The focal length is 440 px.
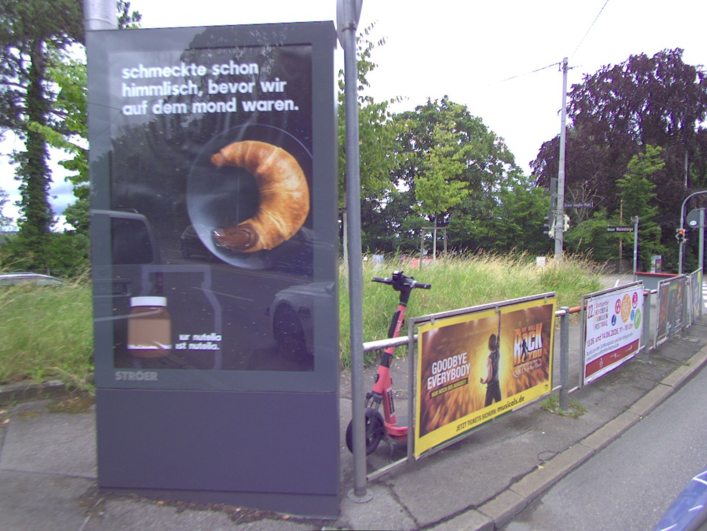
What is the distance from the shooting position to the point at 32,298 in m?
5.04

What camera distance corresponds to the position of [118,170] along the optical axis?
2474 millimetres

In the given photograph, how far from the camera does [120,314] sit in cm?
250

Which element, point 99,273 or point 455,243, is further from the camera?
point 455,243

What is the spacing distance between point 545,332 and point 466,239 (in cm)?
2465

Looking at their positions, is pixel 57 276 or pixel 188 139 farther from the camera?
pixel 57 276

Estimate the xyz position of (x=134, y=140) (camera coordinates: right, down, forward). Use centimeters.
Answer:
(-123, -67, 245)

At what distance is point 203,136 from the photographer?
2400mm

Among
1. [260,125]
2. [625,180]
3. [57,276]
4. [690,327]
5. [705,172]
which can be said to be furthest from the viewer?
[705,172]

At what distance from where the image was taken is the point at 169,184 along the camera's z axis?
2458 millimetres

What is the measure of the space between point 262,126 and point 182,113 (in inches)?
17.8

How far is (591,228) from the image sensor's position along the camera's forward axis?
30.1 m

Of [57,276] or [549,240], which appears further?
[549,240]

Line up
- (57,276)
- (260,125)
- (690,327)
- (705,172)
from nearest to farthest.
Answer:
(260,125) < (57,276) < (690,327) < (705,172)

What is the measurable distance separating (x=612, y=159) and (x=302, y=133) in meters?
43.9

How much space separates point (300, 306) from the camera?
19.0 feet

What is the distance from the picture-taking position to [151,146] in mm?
2425

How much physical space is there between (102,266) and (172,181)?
613 millimetres

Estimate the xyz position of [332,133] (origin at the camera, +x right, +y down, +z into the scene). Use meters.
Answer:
(-0.12, -0.68, 2.35)

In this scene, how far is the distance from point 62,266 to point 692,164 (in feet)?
145

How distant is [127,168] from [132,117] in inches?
11.0

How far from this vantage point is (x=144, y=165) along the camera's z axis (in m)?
2.45

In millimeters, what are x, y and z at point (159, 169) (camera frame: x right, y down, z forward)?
(-1076, -514, 2434)
